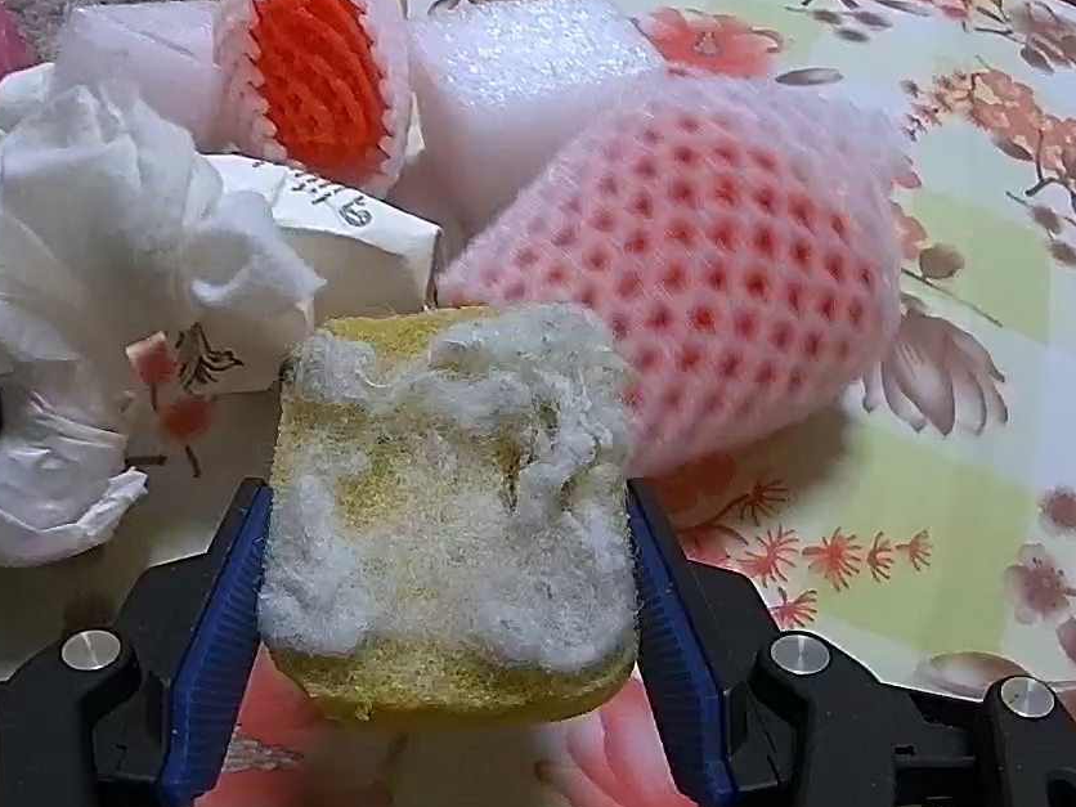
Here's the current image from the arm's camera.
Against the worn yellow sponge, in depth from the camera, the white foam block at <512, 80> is farther.
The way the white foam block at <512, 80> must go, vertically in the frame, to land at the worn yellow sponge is down.
